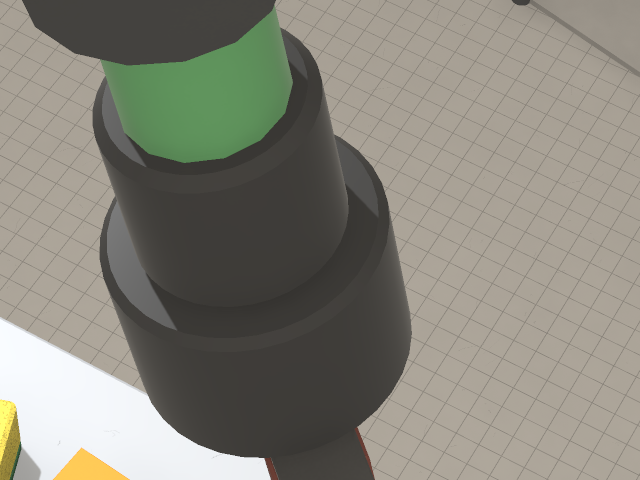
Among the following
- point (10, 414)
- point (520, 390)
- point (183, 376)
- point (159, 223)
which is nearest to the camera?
point (159, 223)

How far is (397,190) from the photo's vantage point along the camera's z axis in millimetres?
2173

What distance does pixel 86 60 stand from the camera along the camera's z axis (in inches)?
88.48

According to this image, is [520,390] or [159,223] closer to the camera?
[159,223]

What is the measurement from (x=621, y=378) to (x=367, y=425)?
234mm

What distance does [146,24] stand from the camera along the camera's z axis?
477mm

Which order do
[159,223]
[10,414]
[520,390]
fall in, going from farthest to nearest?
[520,390] → [10,414] → [159,223]

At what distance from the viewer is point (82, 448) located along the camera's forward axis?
3.195ft

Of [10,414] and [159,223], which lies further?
[10,414]

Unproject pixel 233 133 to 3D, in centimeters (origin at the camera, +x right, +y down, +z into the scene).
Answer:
(-2.0, -2.4, 52.0)

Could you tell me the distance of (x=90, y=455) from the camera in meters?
0.97

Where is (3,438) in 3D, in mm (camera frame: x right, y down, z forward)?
(-134, 84, 977)

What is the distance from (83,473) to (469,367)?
44.21 inches

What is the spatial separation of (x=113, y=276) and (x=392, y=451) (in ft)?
4.78

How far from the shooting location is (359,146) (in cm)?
220.1

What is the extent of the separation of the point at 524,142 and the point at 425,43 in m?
0.15

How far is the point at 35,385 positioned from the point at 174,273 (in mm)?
493

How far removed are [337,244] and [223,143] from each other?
5.5cm

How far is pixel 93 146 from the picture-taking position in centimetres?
218.9

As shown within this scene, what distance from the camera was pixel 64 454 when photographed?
3.332 feet

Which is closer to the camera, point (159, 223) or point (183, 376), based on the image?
point (159, 223)

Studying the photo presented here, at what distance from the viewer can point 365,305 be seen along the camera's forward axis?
568mm

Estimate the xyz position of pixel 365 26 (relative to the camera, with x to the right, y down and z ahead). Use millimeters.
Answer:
(45, -211, 2285)
